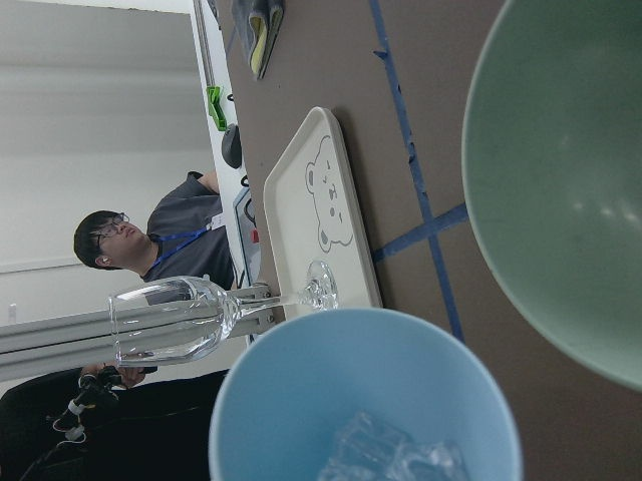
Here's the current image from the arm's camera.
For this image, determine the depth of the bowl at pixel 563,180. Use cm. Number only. 18
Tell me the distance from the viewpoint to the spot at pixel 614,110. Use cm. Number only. 17
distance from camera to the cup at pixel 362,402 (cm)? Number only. 20
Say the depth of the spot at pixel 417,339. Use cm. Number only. 19
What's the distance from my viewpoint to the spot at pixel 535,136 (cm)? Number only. 18
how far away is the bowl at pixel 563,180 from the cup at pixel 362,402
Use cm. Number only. 12
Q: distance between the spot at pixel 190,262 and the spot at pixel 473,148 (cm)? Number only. 153
